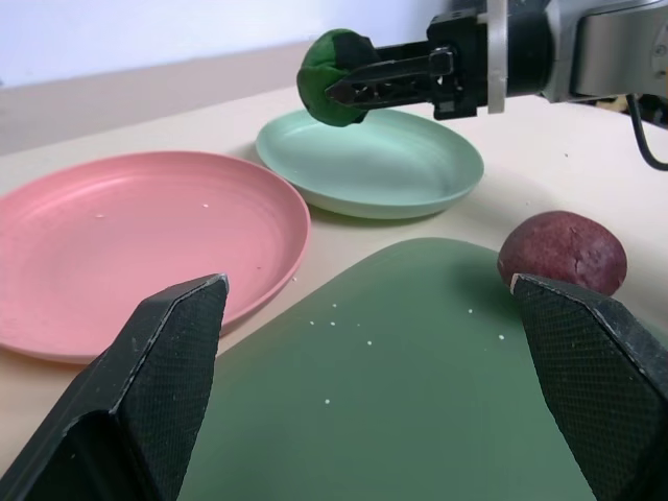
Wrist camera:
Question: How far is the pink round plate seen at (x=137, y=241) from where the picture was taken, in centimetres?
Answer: 26.6

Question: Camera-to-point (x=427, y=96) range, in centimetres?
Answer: 25.1

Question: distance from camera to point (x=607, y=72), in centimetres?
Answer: 22.0

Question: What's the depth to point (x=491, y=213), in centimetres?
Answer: 32.9

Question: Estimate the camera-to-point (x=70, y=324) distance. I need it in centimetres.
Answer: 20.7

